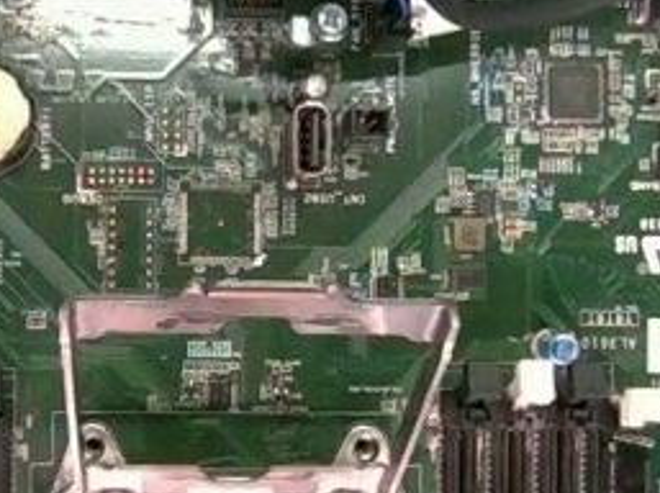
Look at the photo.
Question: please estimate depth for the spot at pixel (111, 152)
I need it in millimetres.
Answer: Close to 209 millimetres.

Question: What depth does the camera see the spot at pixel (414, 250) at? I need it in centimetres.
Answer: 21.9 centimetres.

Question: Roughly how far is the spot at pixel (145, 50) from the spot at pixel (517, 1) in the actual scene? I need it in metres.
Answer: Best guess: 0.076 metres.

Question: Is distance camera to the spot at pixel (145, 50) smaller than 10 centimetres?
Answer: no

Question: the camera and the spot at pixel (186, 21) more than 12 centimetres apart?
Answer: yes

